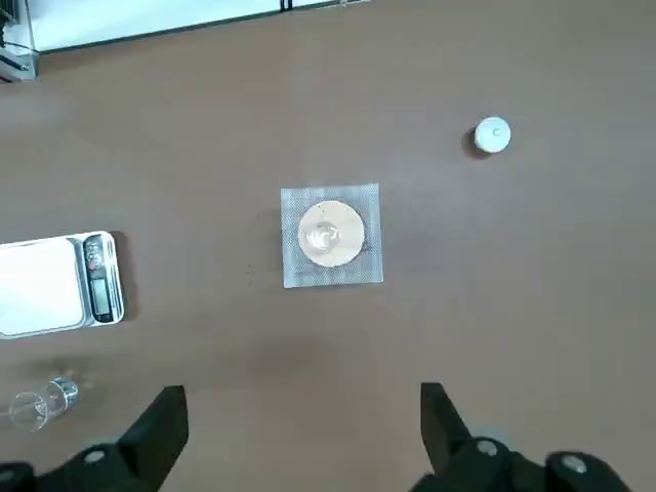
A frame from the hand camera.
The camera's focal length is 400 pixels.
Say the depth of point (314, 291). Measure in centimetres. 63.1
Where along the depth axis is point (332, 137), counting from the camera? Measure in centimetres. 62.5
How far does point (174, 223) lie from the point of view of this shot? Measure in centimetres. 63.8
Measure point (428, 194) to point (118, 260), straight line. Measure in centimetres. 51.0
